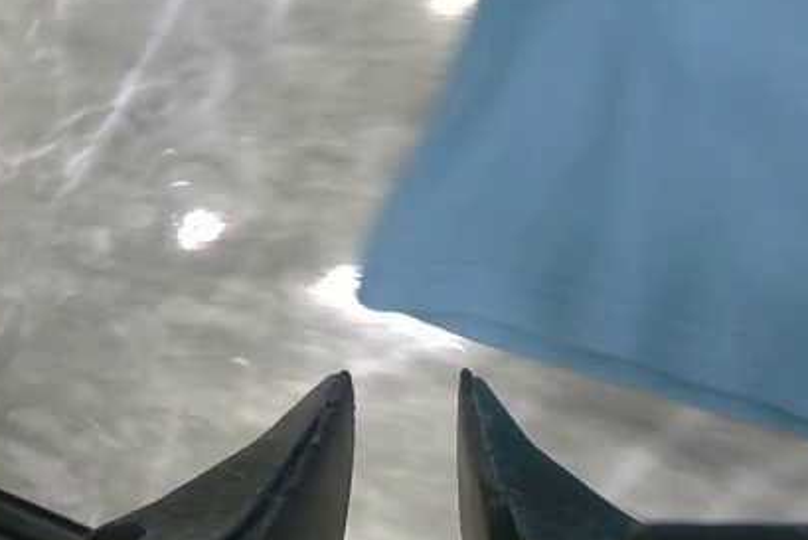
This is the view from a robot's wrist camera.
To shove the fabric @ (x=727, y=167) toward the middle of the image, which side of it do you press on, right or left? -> Right
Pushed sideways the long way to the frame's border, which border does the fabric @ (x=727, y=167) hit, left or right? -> Left
